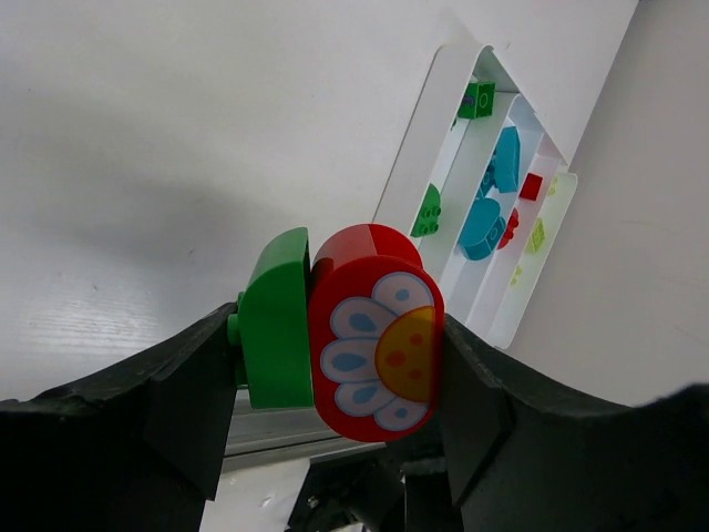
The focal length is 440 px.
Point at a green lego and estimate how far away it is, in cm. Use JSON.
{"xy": [476, 105], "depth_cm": 40.7}
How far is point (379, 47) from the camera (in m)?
0.329
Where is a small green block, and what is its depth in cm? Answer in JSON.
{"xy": [537, 235], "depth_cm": 60.4}
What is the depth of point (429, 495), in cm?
22.3
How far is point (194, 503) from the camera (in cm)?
10.3
